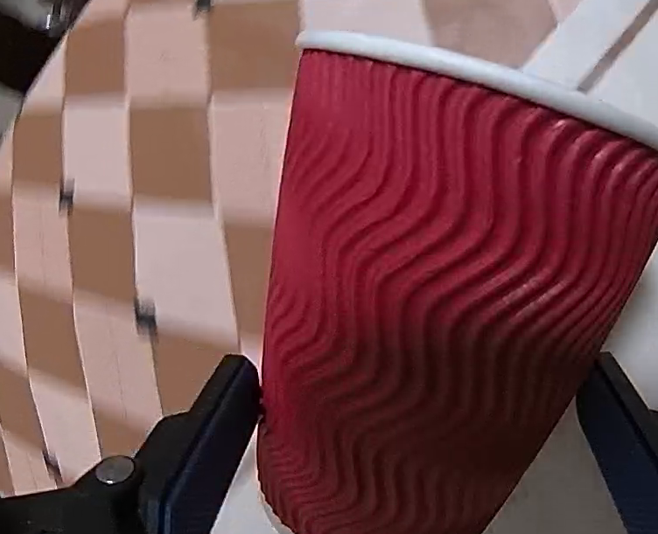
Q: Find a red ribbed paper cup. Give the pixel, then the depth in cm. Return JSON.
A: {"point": [455, 288], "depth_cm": 7.8}
